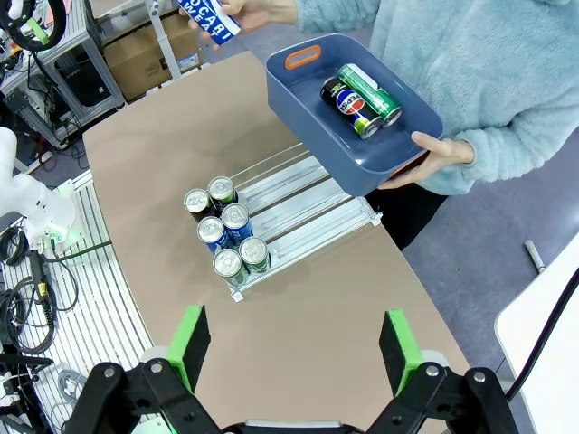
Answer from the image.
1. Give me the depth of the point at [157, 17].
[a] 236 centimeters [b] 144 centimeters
b
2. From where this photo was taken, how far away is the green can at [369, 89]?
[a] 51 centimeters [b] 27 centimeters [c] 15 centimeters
a
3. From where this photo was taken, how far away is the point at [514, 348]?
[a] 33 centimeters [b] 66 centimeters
b
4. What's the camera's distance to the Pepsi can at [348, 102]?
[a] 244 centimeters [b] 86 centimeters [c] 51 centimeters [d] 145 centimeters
c
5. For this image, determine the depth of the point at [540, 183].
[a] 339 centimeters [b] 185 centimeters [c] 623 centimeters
b
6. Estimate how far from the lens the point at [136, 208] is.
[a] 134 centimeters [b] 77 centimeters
b
